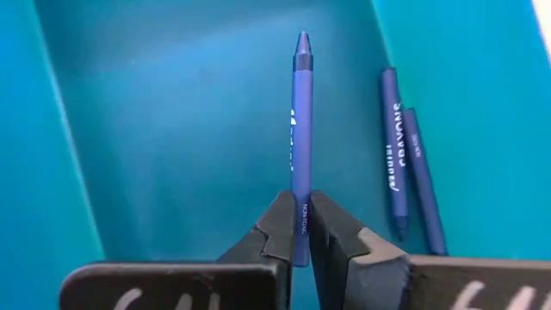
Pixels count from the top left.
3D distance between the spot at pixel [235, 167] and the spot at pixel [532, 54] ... 12.1 centimeters
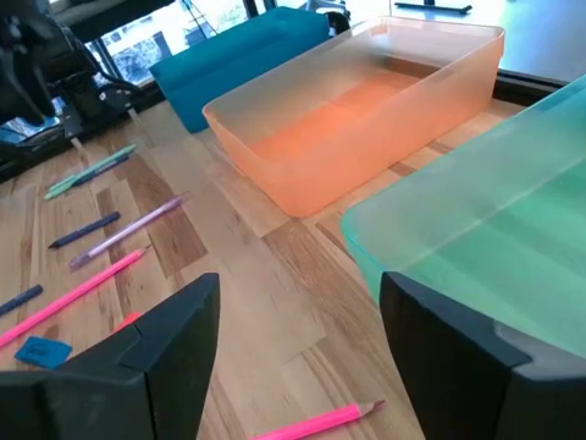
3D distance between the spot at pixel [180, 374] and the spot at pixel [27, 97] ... 43.5 centimeters
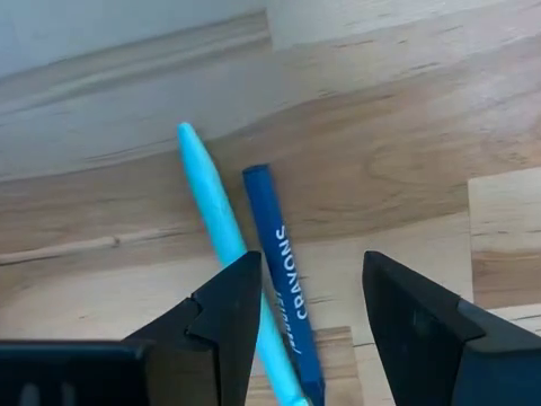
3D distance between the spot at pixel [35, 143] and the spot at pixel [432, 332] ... 12.6 centimeters
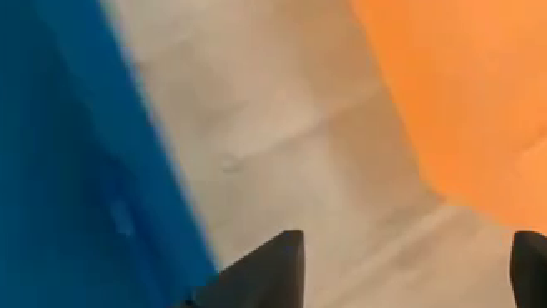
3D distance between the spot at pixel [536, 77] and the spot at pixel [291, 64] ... 12.4 centimeters
